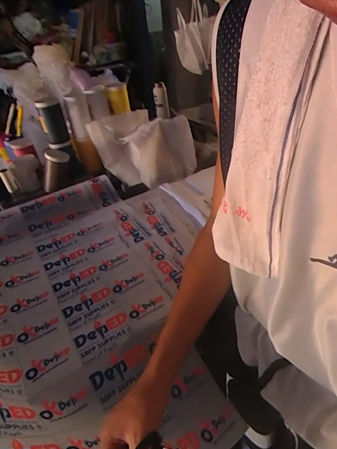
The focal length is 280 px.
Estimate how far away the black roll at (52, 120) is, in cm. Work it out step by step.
Endpoints: (45, 100), (62, 146)
Physical size ~ 20.7 cm
Apparent size = sqrt((62 - 45)**2 + (146 - 100)**2) = 49 px
Distance = focal length * physical size / apparent size = 280 * 20.7 / 49 = 118.3 cm
